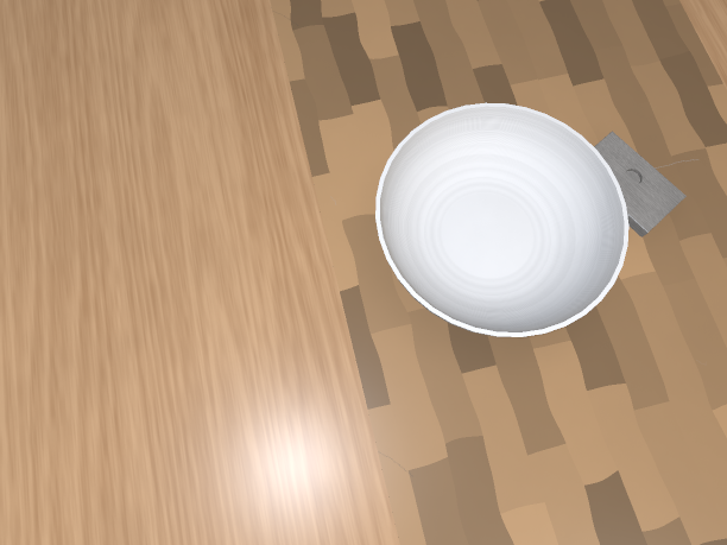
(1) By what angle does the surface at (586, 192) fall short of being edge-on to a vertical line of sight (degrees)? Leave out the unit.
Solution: 39
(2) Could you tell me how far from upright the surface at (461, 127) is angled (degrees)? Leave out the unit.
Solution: 28
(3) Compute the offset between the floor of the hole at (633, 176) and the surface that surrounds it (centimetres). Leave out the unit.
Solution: 0.3
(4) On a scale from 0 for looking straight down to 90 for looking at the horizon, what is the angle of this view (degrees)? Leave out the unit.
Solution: 17
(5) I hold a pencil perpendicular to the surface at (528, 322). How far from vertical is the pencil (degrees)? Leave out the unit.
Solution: 54
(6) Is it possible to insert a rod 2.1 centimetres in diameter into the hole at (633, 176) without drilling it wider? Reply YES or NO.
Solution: NO
